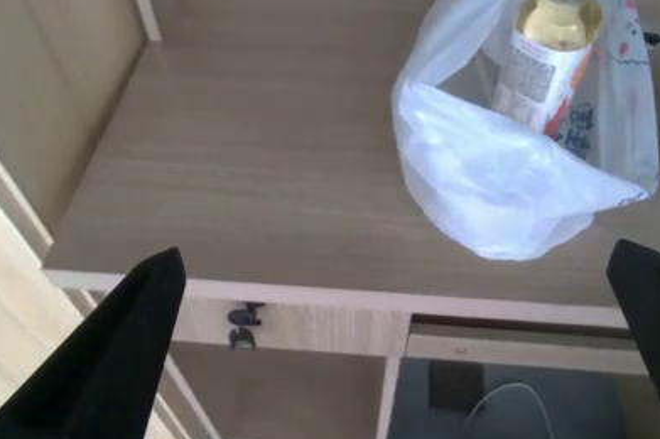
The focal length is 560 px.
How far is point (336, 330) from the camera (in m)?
0.561
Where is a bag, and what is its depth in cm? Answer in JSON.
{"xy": [508, 189], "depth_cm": 42.0}
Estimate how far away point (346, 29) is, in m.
0.682
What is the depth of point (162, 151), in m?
0.562
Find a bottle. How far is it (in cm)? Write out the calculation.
Position in the image: (557, 26)
Edges: (512, 33), (588, 59)
Span in the image = sqrt((588 - 512)^2 + (59 - 33)^2) = 80 px
Real span: about 6.8 cm
Distance = focal length * real span / span in the image = 560 * 6.8 / 80 = 47.6 cm
